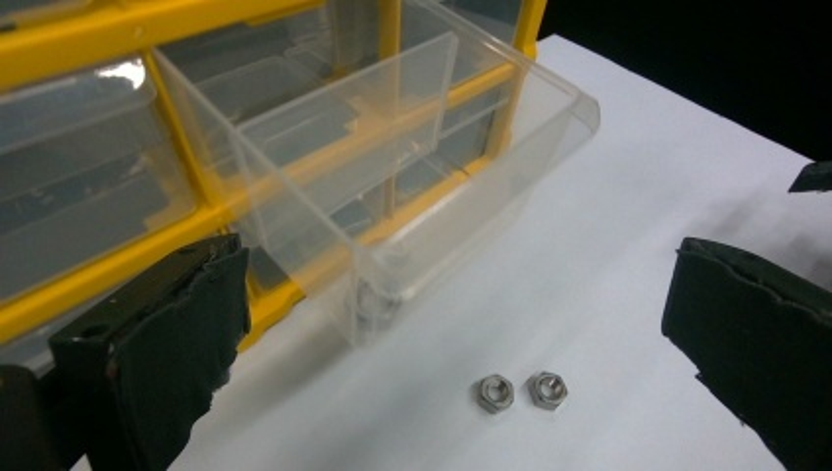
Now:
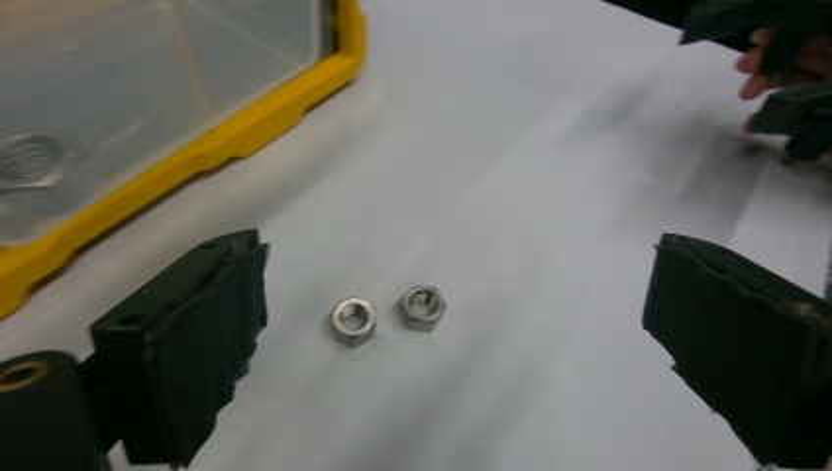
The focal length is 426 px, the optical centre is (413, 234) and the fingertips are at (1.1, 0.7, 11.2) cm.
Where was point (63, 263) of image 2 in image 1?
[282, 310]
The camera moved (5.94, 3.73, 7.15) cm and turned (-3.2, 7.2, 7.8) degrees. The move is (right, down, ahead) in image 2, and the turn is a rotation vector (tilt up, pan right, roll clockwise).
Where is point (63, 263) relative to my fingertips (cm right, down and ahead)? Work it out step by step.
Same point in image 1: (282, 310)
Lens distortion: small
Corrected for the turn = (282, 310) rotated by (3.2, -7.2, -7.8) degrees = (233, 310)
Disparity in x = 233 - 63 = 170 px
Pixels from centre = 233 - 413 = -180 px
Depth = (focal length * move right - pixels from centre * move ahead) / disparity = (426 * 5.94 - (-180) * 7.15) / 170 = (2530.44 - (-1287)) / 170 = 3817.44 / 170 = 22.5 cm
Right of the camera ~ -18.7 cm
Down from the camera ~ 1.6 cm
Offset = (right, down, depth) - fingertips = (-18.7, 1.6, 22.5) - (1.1, 0.7, 11.2) = (-19.8, 0.9, 11.3) cm
Between the fingers? no
